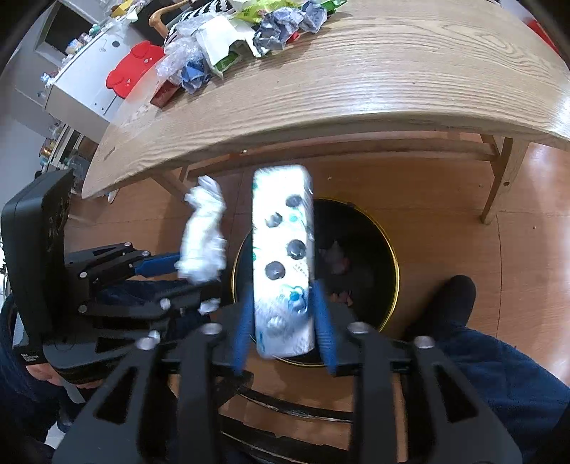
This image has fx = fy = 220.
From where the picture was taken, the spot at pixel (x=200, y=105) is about 8 inches away.
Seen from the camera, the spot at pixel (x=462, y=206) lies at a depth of 17 inches.
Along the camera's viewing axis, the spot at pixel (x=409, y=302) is 17 inches out.
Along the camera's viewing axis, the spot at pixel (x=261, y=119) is 6 inches out.
